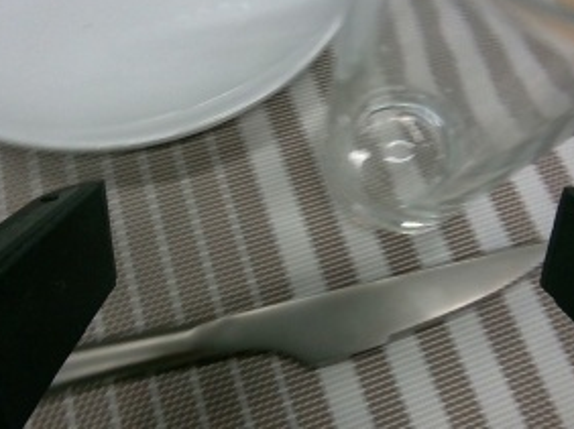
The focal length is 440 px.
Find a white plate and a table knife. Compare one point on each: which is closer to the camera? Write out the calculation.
White plate: pixel (100, 33), depth ≈ 17.5 cm
Table knife: pixel (314, 324), depth ≈ 14.1 cm
Depths: 14.1 < 17.5
Answer: table knife
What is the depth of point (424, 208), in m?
0.16
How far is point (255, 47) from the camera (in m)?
0.17
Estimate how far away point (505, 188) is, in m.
0.16
